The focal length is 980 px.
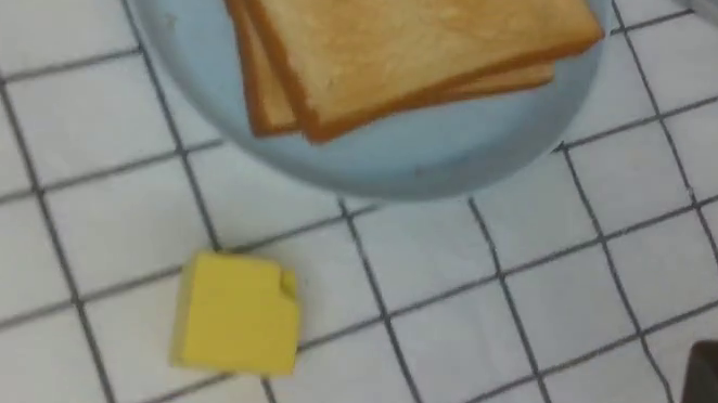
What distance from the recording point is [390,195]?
343 mm

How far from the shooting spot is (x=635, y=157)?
0.394 meters

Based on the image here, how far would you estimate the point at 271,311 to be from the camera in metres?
0.301

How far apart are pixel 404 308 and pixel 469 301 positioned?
0.084ft

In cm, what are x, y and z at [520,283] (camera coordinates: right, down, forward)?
(6.0, 3.1, 36.7)

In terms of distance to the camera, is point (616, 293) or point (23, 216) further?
point (616, 293)

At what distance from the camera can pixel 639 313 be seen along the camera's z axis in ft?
1.249

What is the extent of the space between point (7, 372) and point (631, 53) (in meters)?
0.268

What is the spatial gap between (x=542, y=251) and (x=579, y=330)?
0.107 ft

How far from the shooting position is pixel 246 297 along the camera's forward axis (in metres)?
0.300

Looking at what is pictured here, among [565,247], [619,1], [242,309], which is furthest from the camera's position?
[619,1]

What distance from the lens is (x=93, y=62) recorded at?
33.5 centimetres

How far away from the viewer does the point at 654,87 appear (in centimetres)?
40.4

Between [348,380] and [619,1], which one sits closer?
[348,380]

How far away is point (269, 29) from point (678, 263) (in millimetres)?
193

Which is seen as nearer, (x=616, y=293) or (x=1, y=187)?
(x=1, y=187)

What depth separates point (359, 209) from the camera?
13.88 inches

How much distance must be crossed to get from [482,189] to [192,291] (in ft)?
0.373

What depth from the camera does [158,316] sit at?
32.4 cm

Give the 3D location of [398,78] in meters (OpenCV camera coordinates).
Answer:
(0.013, -0.040, 0.314)

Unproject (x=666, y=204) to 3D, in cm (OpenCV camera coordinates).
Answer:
(12.4, 0.1, 39.5)

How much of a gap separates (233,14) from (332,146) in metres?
0.058

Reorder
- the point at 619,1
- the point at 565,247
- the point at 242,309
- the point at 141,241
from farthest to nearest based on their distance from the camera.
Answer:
the point at 619,1 > the point at 565,247 > the point at 141,241 > the point at 242,309
